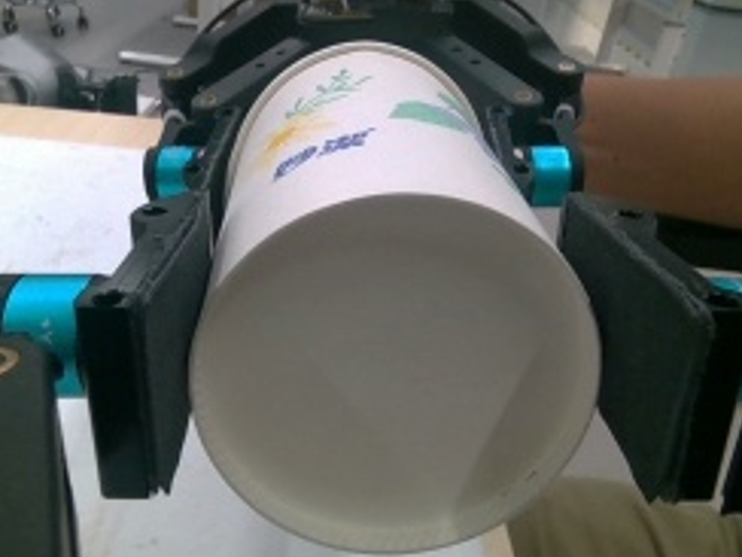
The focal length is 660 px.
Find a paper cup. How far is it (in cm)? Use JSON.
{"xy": [393, 348], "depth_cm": 8.3}
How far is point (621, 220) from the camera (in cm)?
9.4
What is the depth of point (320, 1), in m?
0.209
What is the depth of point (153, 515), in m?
0.243
